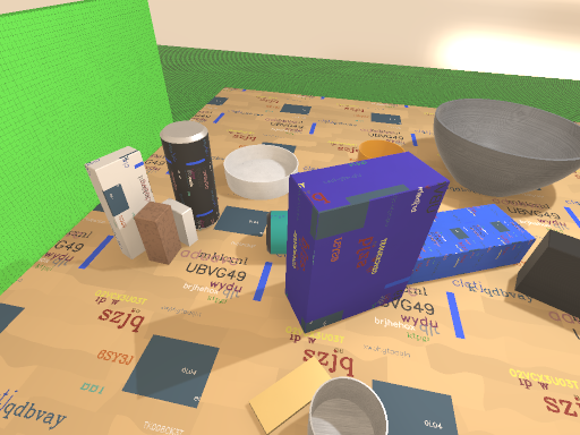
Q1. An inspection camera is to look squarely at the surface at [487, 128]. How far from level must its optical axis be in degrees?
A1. 29

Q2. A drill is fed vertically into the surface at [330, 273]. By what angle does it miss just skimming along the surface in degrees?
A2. 0

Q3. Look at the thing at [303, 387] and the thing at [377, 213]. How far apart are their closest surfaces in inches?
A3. 1.0

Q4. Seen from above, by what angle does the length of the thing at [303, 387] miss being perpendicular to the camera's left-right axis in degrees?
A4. 54

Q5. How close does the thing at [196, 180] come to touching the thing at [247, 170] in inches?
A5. 1.8

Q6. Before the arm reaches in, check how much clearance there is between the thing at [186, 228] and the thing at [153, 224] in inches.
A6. 0.3

